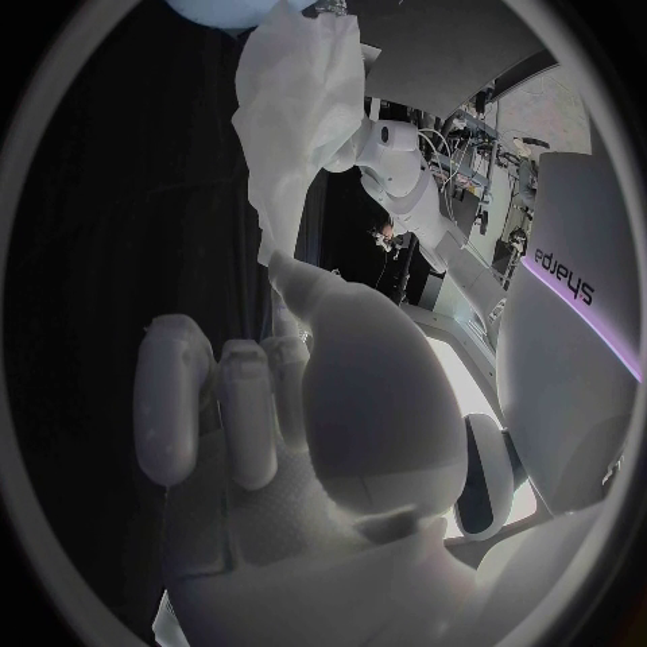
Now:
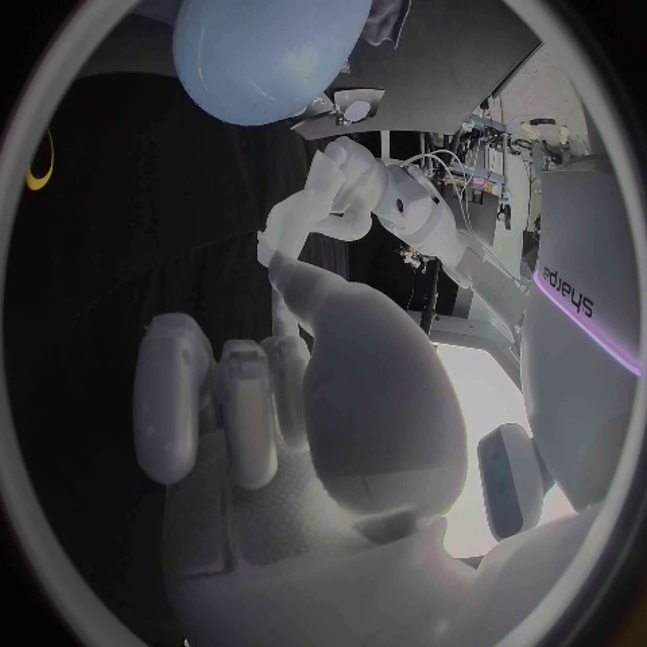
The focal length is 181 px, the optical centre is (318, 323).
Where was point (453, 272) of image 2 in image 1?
[430, 254]
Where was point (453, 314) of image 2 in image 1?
[419, 304]
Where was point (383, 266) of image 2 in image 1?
[354, 245]
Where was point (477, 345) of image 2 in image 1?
[440, 337]
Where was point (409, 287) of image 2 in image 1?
[378, 271]
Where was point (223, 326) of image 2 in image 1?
[178, 283]
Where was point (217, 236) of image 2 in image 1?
[179, 182]
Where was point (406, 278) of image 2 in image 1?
[376, 261]
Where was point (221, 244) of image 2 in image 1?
[183, 191]
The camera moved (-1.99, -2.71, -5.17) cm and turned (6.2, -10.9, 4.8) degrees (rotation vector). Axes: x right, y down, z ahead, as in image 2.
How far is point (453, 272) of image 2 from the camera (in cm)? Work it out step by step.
In image 1: (430, 254)
Lens distortion: too large to triangulate
Depth ≈ 41.0 cm
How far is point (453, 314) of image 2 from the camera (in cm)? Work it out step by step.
In image 1: (419, 304)
Lens distortion: too large to triangulate
Depth ≈ 281.6 cm
